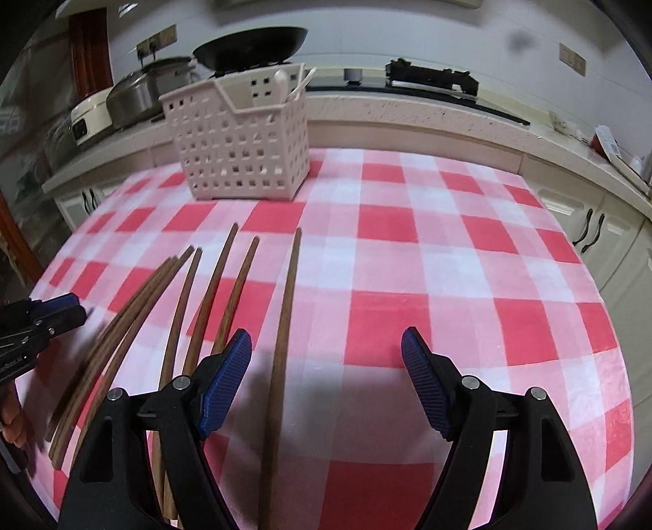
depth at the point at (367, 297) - 18 centimeters
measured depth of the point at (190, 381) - 7 centimeters
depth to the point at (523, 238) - 22 centimeters
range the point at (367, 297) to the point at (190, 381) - 13 centimeters
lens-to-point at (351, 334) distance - 16 centimeters
